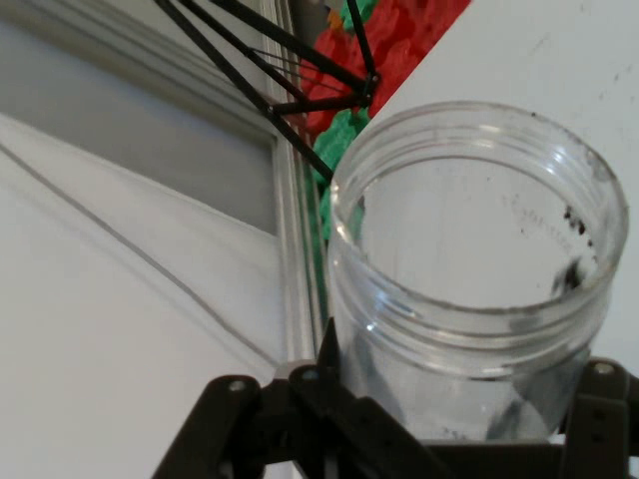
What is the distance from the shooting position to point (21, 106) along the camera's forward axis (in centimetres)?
85.0

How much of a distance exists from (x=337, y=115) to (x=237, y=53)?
330mm

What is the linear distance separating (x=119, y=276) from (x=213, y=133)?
42.4cm

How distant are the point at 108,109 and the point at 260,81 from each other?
1.297ft

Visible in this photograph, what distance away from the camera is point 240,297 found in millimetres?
856

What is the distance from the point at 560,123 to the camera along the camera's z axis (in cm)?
55.7

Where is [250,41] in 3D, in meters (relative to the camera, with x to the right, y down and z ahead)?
(-0.156, -0.449, 1.365)

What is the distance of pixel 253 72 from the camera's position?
1.268m

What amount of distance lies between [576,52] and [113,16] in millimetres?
736

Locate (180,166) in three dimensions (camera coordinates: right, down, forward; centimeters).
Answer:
(-22.4, -12.0, 97.5)

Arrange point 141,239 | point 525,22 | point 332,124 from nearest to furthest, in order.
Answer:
point 525,22 → point 141,239 → point 332,124

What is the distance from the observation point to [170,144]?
0.998 m

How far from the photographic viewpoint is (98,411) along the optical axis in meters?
0.626

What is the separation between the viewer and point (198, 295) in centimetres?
80.7

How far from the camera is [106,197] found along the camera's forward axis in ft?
2.715

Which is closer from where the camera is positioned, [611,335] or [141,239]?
[611,335]

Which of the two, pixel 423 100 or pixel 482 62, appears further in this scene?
pixel 423 100

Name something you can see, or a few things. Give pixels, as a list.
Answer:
- clear plastic jar (478, 269)
